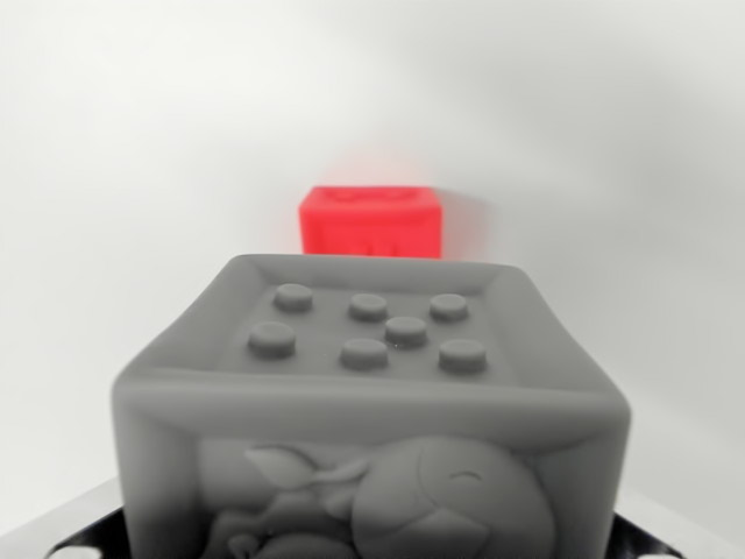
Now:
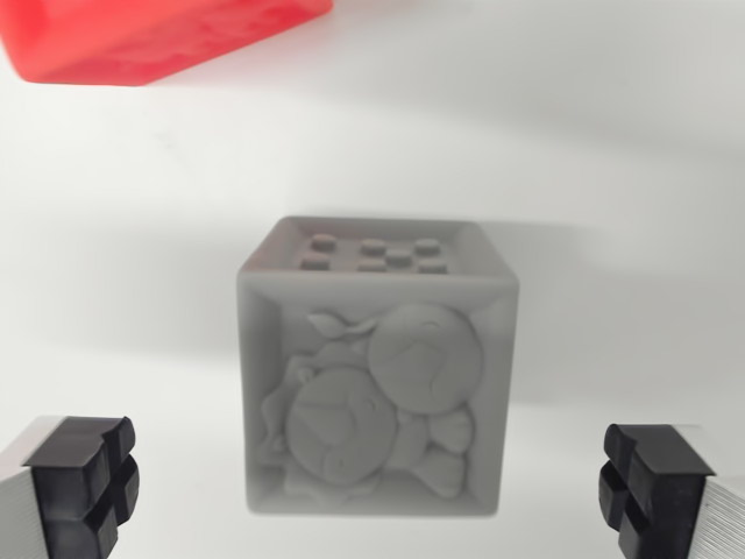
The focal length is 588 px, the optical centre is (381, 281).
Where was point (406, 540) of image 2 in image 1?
out of view
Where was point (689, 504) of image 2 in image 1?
out of view
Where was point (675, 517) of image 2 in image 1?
out of view
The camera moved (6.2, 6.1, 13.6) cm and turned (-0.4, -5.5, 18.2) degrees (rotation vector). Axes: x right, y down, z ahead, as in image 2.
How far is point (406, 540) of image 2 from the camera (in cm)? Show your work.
Match in image 1: out of view, so can't triangulate
Depth by eye ≈ 19.1 cm
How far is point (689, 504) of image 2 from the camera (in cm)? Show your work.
Match in image 1: out of view, so can't triangulate
Depth by eye ≈ 9.4 cm
